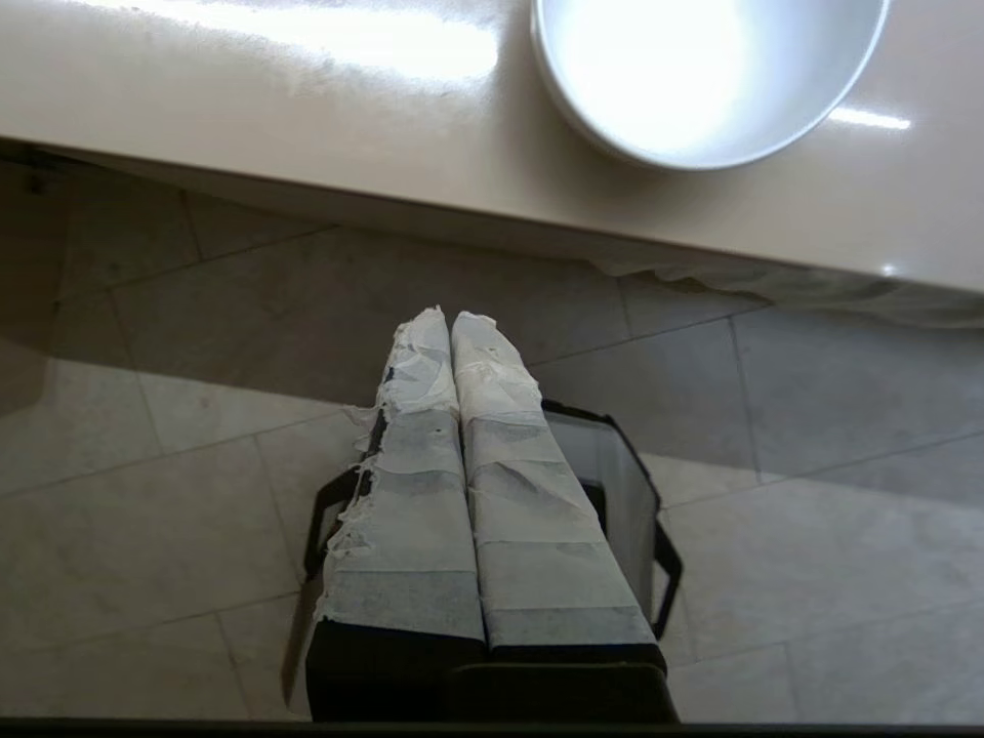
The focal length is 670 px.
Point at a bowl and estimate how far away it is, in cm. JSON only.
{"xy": [701, 71], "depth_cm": 26.4}
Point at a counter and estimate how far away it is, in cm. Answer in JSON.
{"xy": [147, 71], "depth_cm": 29.0}
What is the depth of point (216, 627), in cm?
132.4
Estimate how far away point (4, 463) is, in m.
1.286
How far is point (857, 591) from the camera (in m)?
1.270
